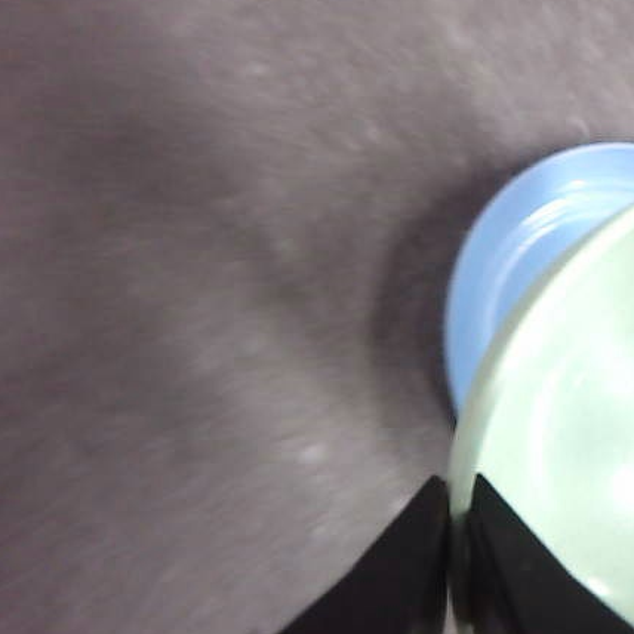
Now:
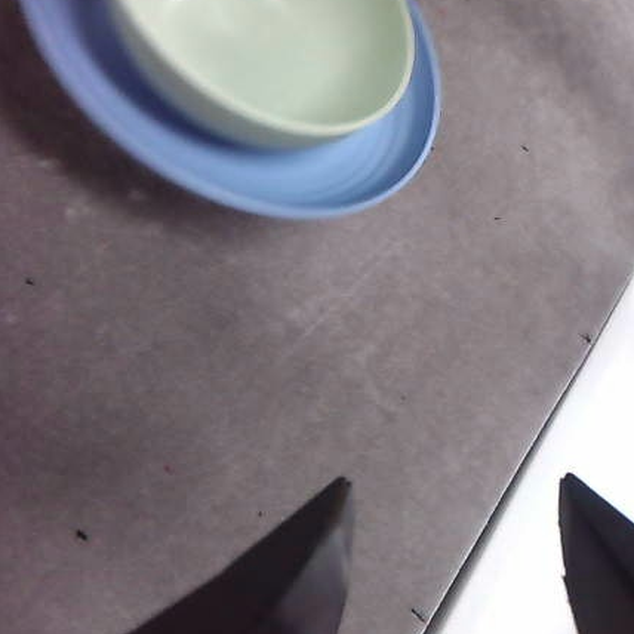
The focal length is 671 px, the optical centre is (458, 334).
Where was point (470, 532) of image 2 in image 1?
out of view
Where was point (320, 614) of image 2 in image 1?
on the gripper
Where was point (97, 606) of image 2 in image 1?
out of view
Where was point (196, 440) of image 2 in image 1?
out of view
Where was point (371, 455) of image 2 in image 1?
out of view
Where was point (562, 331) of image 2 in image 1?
out of view
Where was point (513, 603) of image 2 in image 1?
out of view
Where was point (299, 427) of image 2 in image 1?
out of view
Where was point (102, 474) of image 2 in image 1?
out of view
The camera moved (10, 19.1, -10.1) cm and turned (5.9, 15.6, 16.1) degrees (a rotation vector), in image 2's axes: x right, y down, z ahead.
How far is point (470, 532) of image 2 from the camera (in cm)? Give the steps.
In image 1: out of view, so can't triangulate
Estimated depth ≈ 36.8 cm
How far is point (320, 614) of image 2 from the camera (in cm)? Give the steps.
In image 1: it moves with the camera, so can't triangulate
Estimated depth ≈ 10.0 cm
